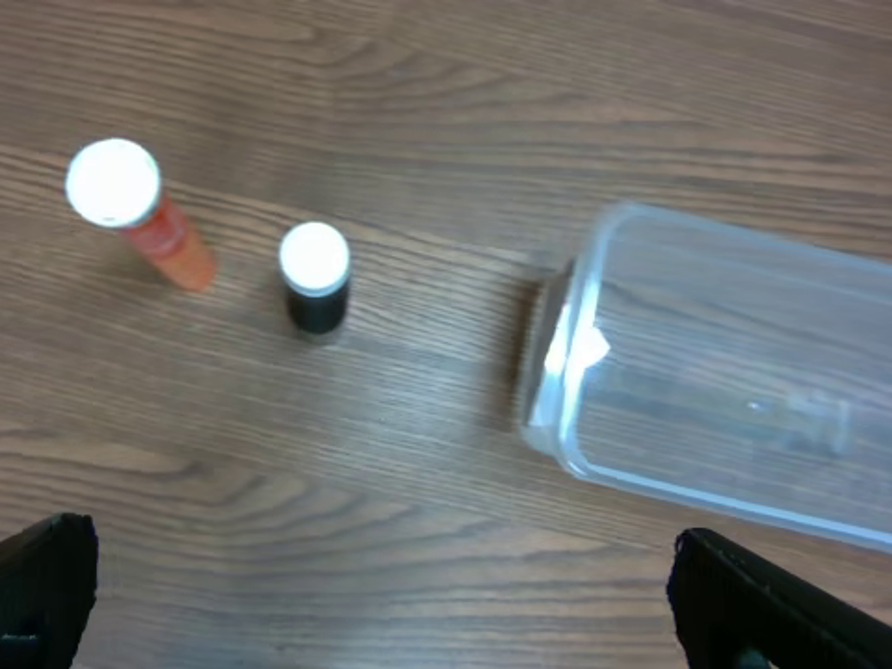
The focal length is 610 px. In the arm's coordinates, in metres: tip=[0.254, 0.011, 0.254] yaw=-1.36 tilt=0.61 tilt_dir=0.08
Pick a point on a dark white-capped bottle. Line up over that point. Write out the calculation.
Dark white-capped bottle: at (314, 249)
Where the gripper would land: (338, 459)
Offset right in the image ≈ -0.015 m
Offset up in the image ≈ 0.093 m
Image right, in the arm's axes = (cos(yaw), sin(yaw)) = (cos(-1.36), sin(-1.36)) = (0.209, -0.978)
Image up, in the arm's axes = (-sin(yaw), cos(yaw)) = (0.978, 0.209)
Move = offset right × image right + offset up × image up = -0.015 × (0.209, -0.978) + 0.093 × (0.978, 0.209) = (0.088, 0.034) m
Target = tip + move = (0.254, 0.011) + (0.088, 0.034) = (0.342, 0.045) m
Length of the move = √(0.088² + 0.034²) = 0.094 m
Already lined up (within 0.02 m)? 0.094 ≥ 0.02, so no
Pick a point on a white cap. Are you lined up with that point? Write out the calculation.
White cap: at (112, 177)
Where the gripper would land: (338, 459)
Offset right in the image ≈ -0.092 m
Offset up in the image ≈ 0.112 m
Image right, in the arm's axes = (cos(yaw), sin(yaw)) = (cos(-1.36), sin(-1.36)) = (0.209, -0.978)
Image up, in the arm's axes = (-sin(yaw), cos(yaw)) = (0.978, 0.209)
Move = offset right × image right + offset up × image up = -0.092 × (0.209, -0.978) + 0.112 × (0.978, 0.209) = (0.090, 0.113) m
Target = tip + move = (0.254, 0.011) + (0.090, 0.113) = (0.344, 0.124) m
Length of the move = √(0.090² + 0.113²) = 0.144 m
Lined up (within 0.02 m)? 0.144 ≥ 0.02, so no
